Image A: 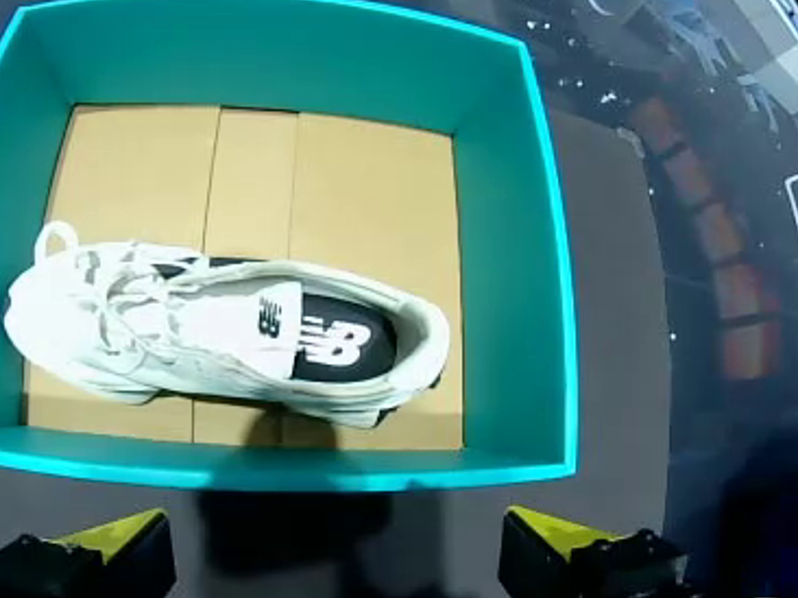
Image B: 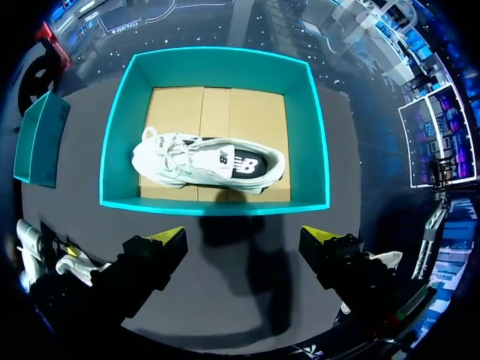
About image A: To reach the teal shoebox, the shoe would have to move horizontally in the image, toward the right.
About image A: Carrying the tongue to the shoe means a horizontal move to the left in the frame.
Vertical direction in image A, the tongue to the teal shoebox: up.
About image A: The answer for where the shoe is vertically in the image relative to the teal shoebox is down.
